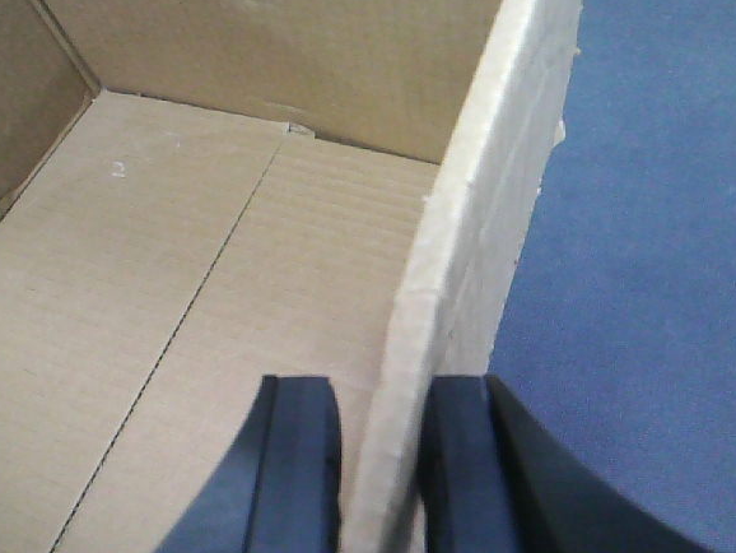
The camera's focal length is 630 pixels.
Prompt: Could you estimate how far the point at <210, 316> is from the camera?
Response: around 32 cm

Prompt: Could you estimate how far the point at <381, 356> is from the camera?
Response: around 30 cm

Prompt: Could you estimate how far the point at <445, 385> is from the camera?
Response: around 10 cm

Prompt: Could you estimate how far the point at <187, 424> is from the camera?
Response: around 30 cm

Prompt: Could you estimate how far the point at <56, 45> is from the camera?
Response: around 37 cm

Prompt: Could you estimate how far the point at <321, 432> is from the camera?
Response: around 9 cm

